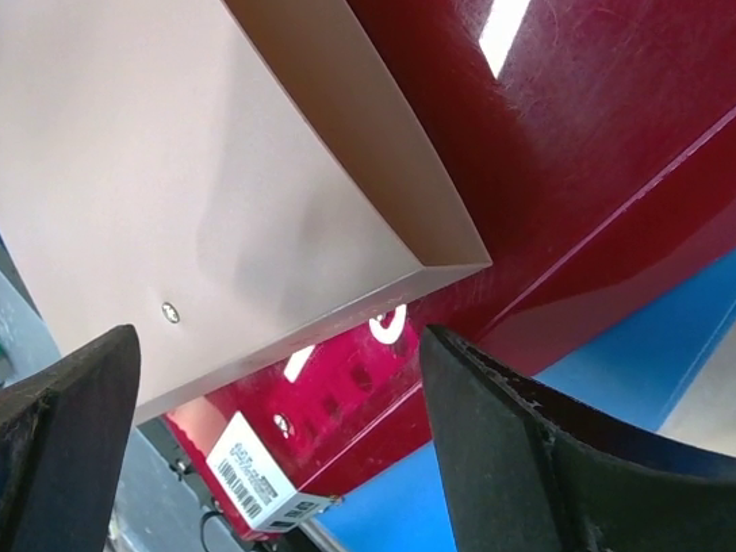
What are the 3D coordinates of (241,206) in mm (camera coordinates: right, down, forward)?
(-32, -17, 143)

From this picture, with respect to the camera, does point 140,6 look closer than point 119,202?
Yes

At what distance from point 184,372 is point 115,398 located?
88 mm

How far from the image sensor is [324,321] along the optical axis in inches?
5.68

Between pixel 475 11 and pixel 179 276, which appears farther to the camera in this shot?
pixel 179 276

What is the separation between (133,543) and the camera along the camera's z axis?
2.451ft

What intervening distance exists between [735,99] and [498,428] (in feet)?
0.22

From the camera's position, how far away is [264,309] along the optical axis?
0.16 m

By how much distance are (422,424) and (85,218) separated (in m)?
0.14

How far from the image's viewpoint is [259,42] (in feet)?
0.39

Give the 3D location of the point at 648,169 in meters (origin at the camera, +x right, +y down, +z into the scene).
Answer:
(0.052, -0.020, 0.115)

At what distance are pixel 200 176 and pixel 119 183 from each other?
1.93 inches

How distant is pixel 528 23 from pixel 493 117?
2.0 centimetres

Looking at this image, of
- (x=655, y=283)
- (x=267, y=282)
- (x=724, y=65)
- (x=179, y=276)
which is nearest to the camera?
(x=724, y=65)

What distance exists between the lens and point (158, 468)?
465mm

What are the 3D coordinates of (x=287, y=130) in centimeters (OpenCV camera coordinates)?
(-1.7, -3.1, 12.1)

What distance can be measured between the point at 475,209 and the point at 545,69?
36 millimetres

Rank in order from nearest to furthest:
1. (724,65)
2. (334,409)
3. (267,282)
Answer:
(724,65)
(267,282)
(334,409)

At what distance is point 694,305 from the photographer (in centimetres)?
12.8

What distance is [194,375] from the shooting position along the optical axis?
20.4 cm

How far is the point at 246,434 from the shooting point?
25.6cm

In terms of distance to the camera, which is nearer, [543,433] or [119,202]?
[543,433]

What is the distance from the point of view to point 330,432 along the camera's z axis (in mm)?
214
